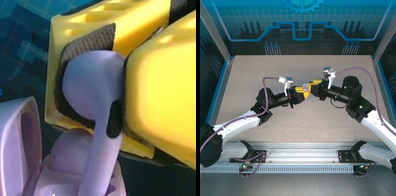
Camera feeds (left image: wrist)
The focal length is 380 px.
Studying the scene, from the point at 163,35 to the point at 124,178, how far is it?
0.65 m

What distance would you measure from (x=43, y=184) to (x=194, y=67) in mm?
38

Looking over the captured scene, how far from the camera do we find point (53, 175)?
0.267 feet

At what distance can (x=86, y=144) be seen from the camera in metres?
0.09

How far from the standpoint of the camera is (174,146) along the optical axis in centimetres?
7.9

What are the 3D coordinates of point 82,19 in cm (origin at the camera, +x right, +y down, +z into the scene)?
(-0.5, -2.3, 11.1)

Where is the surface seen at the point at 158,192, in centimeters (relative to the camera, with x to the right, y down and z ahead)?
(11.2, 17.6, 70.5)

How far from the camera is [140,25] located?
109mm

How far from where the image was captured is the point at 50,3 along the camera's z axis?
0.67m

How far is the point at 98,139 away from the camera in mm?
75

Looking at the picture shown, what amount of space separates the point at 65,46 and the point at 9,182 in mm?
33

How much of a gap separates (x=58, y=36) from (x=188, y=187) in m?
0.65

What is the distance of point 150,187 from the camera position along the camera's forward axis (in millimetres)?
706

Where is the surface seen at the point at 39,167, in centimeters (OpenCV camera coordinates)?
(-1.4, 1.6, 8.6)

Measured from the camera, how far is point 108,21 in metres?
0.10

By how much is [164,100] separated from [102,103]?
1.2cm

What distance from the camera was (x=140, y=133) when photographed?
7.7 centimetres
